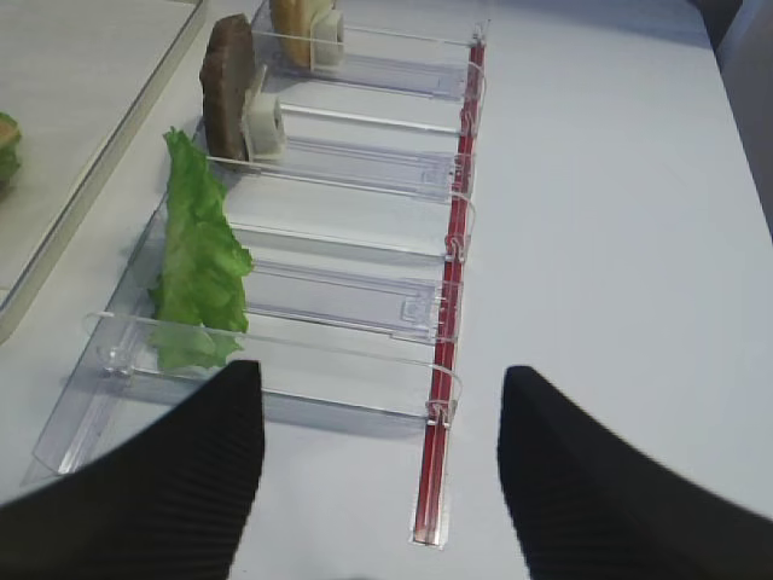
Question: Determine if the lettuce seen at (199, 290) is positioned left of the end effector.
Answer: Yes

Question: Operator check: the red strip left or right of TCP?
Answer: Right

Question: Forward distance along the approach axis, fingertips to the red strip?
Answer: 13.8 cm

Question: Along the approach direction, how far must the gripper still advance to reach the lettuce seen at (199, 290)?
Answer: 14.7 cm

